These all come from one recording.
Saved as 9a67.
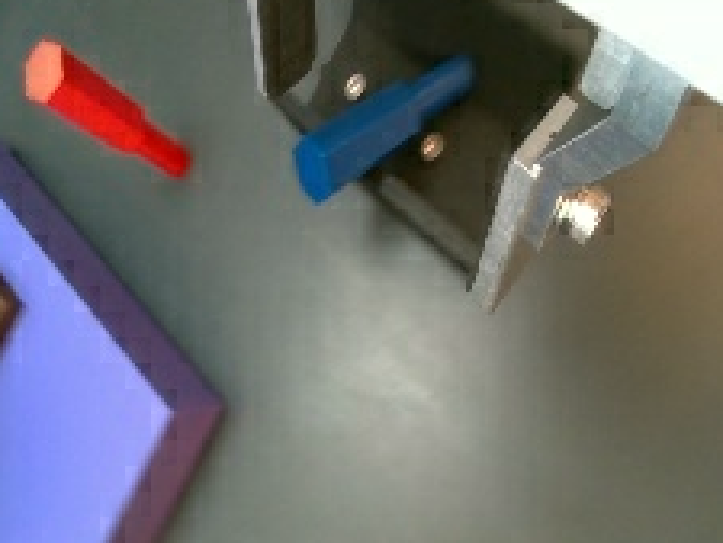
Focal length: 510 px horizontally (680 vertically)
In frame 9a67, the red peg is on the left.
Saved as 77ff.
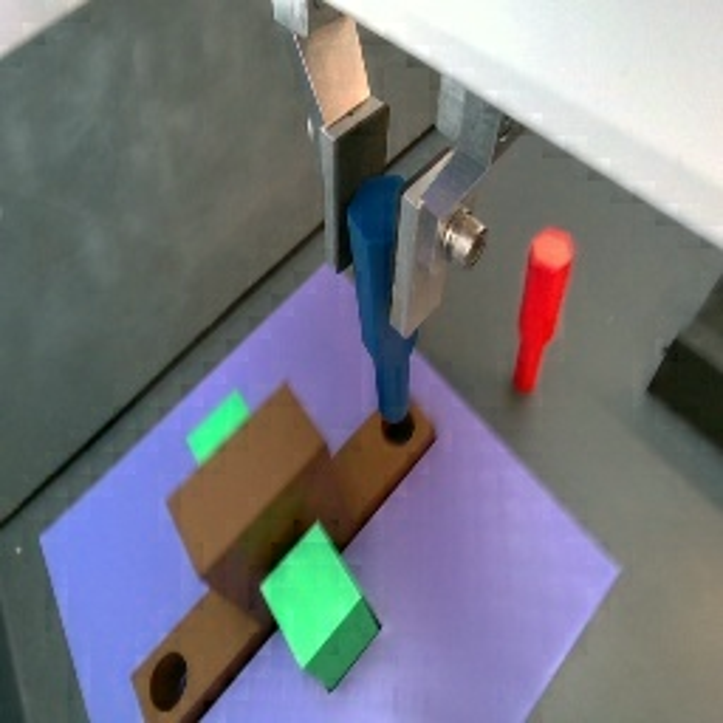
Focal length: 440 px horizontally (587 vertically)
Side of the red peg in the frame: right.
